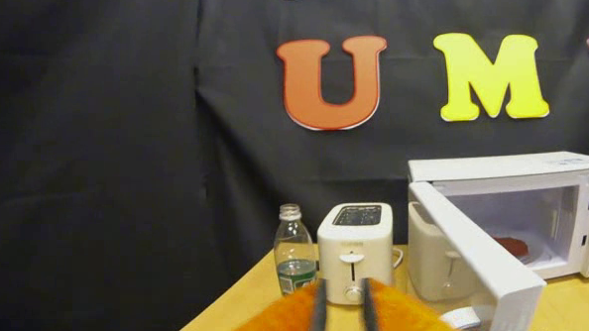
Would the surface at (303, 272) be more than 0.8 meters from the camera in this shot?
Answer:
No
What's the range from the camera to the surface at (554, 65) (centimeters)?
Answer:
Around 65.3 centimeters.
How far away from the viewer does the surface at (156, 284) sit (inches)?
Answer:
Close to 28.6 inches.
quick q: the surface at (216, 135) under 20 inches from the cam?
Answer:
No
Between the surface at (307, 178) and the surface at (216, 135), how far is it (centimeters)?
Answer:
Roughly 29.4 centimeters.
